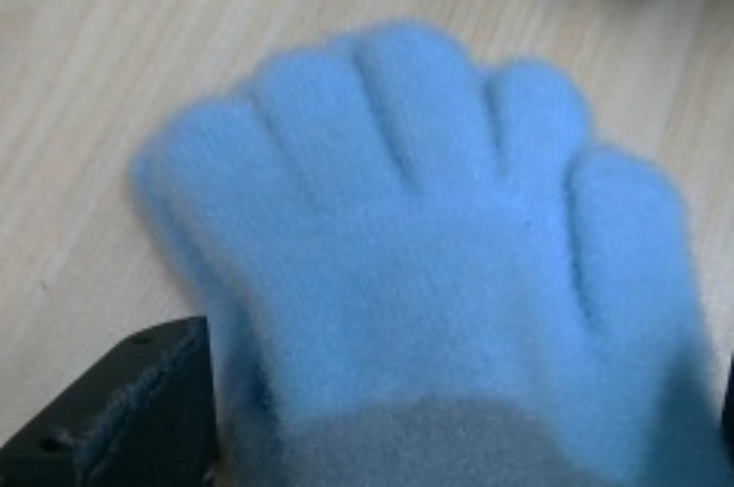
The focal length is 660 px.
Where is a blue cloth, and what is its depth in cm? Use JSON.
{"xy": [427, 251], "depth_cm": 9.3}
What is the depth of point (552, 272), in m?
0.097
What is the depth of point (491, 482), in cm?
8.1
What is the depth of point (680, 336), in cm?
9.9
